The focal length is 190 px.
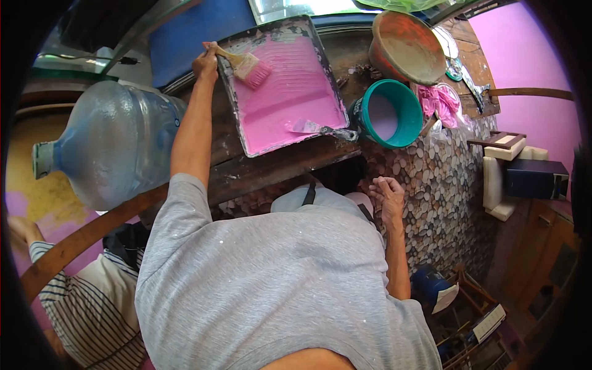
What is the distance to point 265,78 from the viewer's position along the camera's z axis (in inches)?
17.20

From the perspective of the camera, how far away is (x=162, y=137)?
32.3 cm

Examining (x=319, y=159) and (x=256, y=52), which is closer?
(x=256, y=52)

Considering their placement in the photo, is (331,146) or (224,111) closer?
(224,111)

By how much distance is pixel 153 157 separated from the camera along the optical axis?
0.313 m

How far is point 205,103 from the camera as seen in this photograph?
319 millimetres

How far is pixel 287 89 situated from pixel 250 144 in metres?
0.187

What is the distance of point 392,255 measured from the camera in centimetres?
38.7

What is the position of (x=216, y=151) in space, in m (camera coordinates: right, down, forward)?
(-0.248, -0.116, 0.540)

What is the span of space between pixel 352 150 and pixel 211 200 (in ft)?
1.557

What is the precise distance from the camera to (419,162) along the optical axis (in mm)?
1290

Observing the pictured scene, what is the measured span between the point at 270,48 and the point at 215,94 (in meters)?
0.202

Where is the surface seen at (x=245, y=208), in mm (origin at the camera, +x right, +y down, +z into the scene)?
(-378, 142, 1360)

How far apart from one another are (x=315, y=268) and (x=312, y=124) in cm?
35.8

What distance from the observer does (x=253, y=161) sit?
54.9 centimetres

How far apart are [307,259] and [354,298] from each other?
8.9 centimetres

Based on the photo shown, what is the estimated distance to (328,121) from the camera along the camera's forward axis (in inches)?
20.04

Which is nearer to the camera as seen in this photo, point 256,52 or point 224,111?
point 256,52

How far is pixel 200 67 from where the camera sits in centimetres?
31.9

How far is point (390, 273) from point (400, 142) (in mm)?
328

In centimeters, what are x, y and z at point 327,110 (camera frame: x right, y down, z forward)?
(8.4, -22.3, 49.8)
